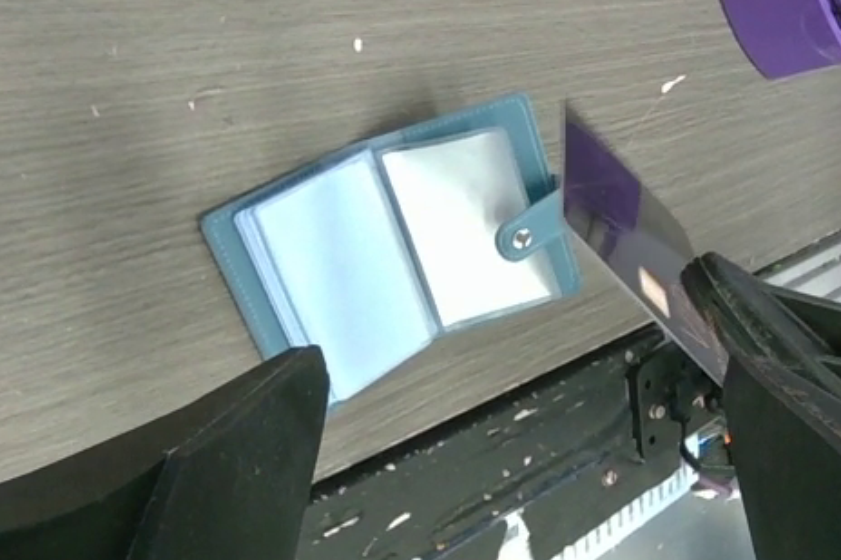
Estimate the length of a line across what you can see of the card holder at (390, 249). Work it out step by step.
Real span ≈ 9.9 cm
Edges: (356, 146), (443, 333)
Apparent span = √((443 − 356)² + (333 − 146)²) = 206 px
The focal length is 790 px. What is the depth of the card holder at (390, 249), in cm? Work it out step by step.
Depth = focal length × real span / apparent span = 790 × 9.9 / 206 = 38.0 cm
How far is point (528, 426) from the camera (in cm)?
45.2
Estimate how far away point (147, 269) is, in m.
0.30
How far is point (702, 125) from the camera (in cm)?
54.0
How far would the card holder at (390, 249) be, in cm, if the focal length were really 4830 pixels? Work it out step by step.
Depth = focal length × real span / apparent span = 4830 × 9.9 / 206 = 232.1 cm
